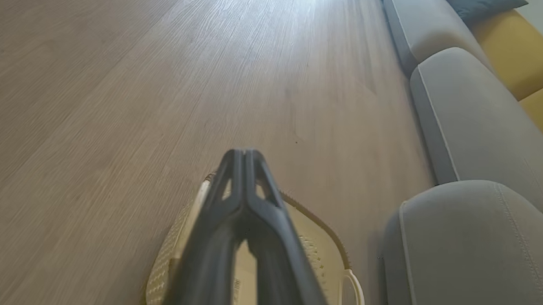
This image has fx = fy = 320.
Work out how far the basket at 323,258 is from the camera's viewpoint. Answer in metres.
0.580
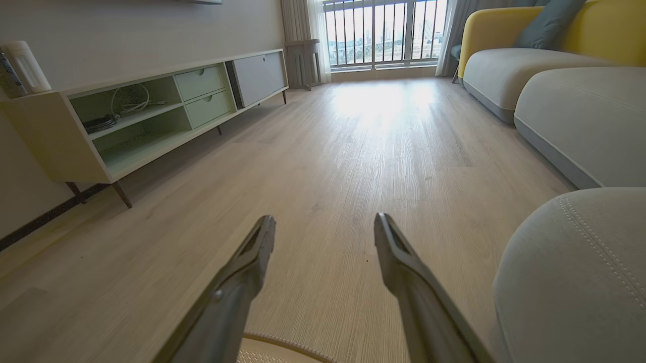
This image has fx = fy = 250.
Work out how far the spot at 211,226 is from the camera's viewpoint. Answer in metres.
0.943
